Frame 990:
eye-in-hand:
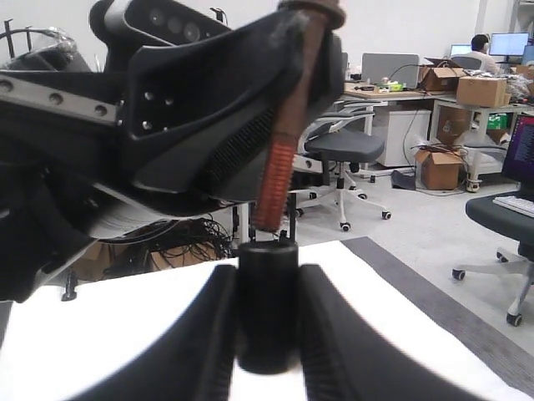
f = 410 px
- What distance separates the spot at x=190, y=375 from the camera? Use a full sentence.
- The estimated depth of the spot at x=190, y=375 from the camera is 0.066 m.
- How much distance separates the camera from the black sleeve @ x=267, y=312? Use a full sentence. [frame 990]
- The distance between the lens and the black sleeve @ x=267, y=312 is 0.109 m.
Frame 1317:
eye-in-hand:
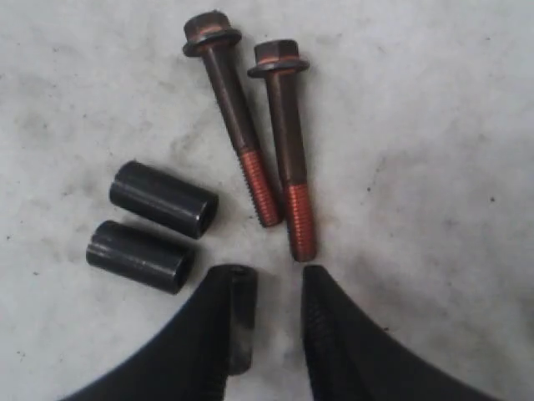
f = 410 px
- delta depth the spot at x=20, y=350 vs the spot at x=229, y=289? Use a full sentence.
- The front-to-back separation from the spot at x=229, y=289 back to the spot at x=20, y=350 is 0.067 m.
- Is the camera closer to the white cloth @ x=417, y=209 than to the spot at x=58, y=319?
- yes
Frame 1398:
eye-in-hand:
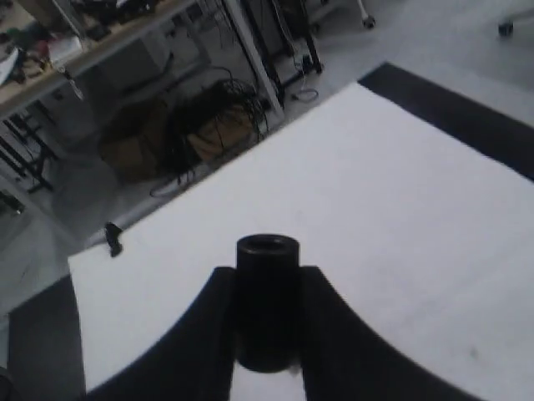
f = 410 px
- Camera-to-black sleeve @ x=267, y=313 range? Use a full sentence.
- The black sleeve @ x=267, y=313 appears at a camera distance of 0.106 m.
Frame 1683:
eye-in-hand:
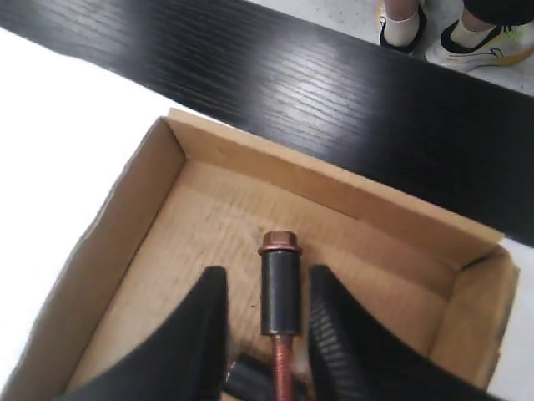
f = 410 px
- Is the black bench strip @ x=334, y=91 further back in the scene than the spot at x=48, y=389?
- yes
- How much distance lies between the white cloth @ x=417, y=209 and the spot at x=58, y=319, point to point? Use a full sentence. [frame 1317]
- The white cloth @ x=417, y=209 and the spot at x=58, y=319 are 0.145 m apart.
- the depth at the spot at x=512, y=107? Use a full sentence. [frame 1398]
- From where the picture was taken, the spot at x=512, y=107 is about 1.558 m away.
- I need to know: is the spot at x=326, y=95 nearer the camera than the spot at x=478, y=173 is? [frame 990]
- yes
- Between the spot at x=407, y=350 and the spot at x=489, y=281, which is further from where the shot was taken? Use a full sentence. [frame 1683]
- Of the two, the spot at x=489, y=281 and the spot at x=407, y=350, the farther is the spot at x=489, y=281.
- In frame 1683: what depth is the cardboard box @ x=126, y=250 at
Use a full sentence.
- The range from the camera to the cardboard box @ x=126, y=250 is 0.212 m.
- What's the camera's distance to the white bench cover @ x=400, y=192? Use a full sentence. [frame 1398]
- The z-distance from the camera to the white bench cover @ x=400, y=192 is 0.559 m.
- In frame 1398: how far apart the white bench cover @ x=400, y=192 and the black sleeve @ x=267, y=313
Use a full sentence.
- The vector from the white bench cover @ x=400, y=192 to the black sleeve @ x=267, y=313 has a length of 0.487 m.
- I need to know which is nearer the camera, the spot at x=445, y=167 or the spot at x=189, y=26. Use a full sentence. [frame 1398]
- Checking the spot at x=445, y=167 against the spot at x=189, y=26, the one with less depth is the spot at x=445, y=167.
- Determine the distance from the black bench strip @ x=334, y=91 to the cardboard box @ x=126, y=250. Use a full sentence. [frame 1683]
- The estimated distance from the cardboard box @ x=126, y=250 to the black bench strip @ x=334, y=91 is 0.143 m.
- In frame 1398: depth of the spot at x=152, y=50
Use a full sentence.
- The distance between the lens and the spot at x=152, y=50 is 2.951 m.
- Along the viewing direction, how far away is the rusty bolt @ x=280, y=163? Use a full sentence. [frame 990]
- By my estimate, the rusty bolt @ x=280, y=163 is 0.122 m from the camera.
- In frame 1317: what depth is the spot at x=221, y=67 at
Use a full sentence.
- From where the picture was taken, the spot at x=221, y=67 is about 0.136 m away.
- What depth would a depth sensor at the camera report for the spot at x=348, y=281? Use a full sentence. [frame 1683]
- The spot at x=348, y=281 is at a depth of 0.202 m.
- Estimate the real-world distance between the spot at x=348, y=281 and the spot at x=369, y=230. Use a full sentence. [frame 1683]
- A string stretched from the spot at x=348, y=281 to the spot at x=369, y=230 would measure 0.027 m.
